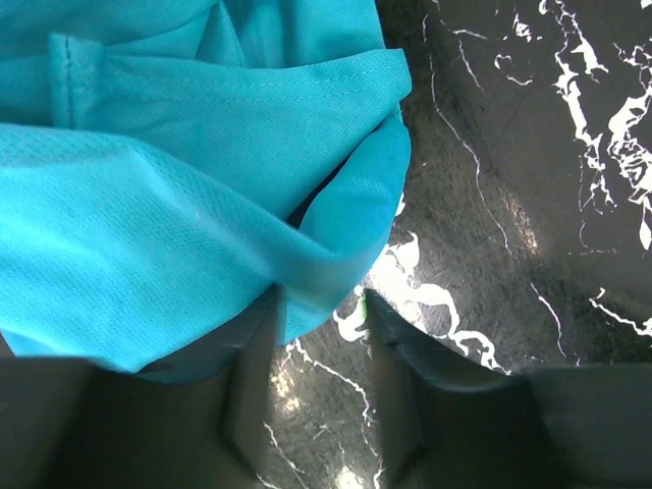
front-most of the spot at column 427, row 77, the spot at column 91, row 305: the spot at column 91, row 305
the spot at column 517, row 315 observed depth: 229 millimeters
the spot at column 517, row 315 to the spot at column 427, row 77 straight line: 141 millimeters
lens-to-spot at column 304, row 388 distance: 230 millimeters
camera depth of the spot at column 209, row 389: 67 millimeters
